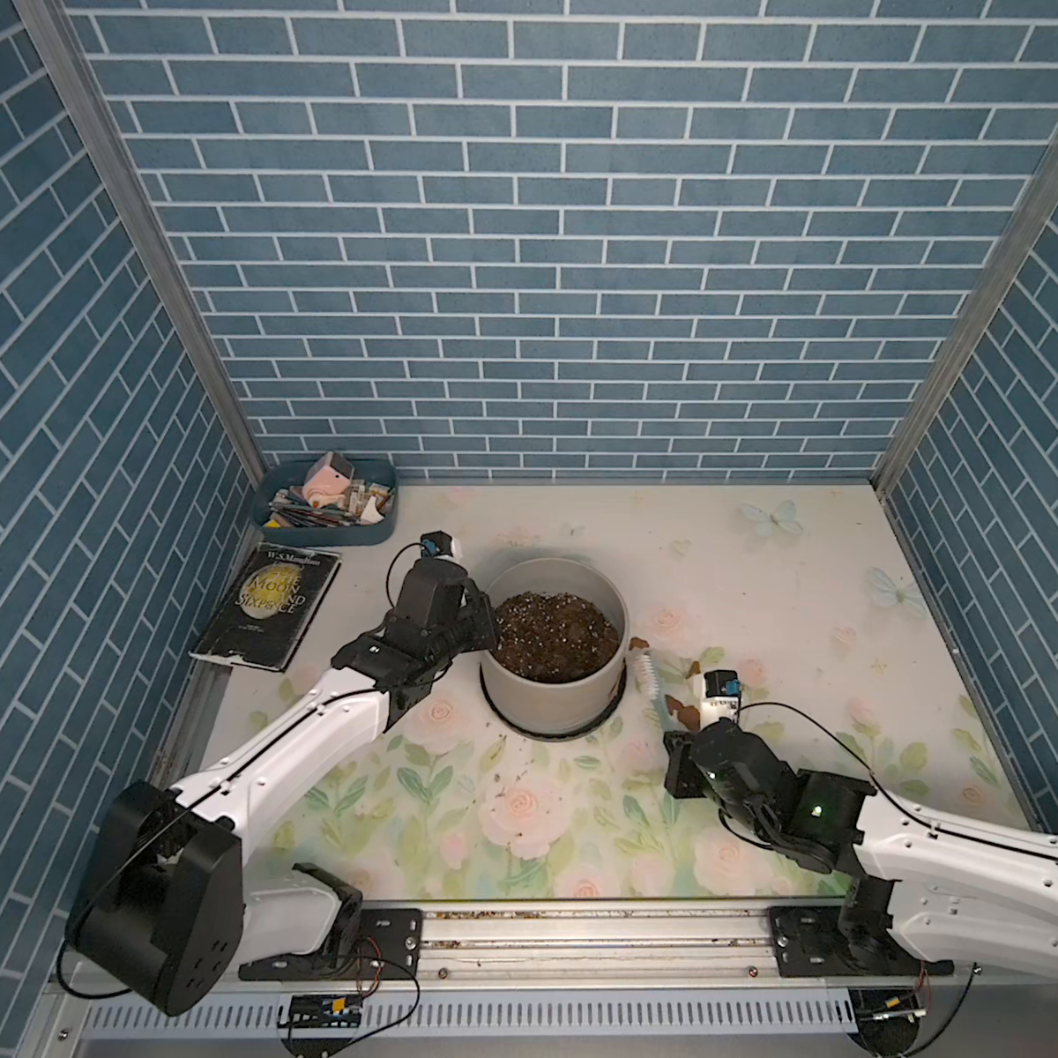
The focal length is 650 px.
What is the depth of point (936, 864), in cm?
52.3
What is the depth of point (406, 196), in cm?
86.7
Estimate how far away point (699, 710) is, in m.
0.76
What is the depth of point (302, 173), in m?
0.85
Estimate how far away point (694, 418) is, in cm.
115.9
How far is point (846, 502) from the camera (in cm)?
122.4
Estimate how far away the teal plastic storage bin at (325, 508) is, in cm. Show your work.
Actual span ≈ 12.5 cm
Edge pixels: (325, 473), (325, 544)
Span in the image = 544 − 473 = 71 px
Depth = focal length × actual span ÷ span in the image = 650 × 12.5 ÷ 71 = 114.4 cm
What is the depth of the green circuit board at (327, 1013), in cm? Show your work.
Actual span ≈ 8.1 cm
Edge pixels: (292, 1013), (362, 1013)
Span in the image = 362 − 292 = 70 px
Depth = focal length × actual span ÷ span in the image = 650 × 8.1 ÷ 70 = 75.2 cm
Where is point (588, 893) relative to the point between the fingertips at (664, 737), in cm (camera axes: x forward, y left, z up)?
-4.7, 10.0, -17.6
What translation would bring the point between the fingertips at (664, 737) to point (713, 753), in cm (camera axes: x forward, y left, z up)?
-20.3, -1.3, 4.6
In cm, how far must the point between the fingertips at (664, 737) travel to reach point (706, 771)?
21.2
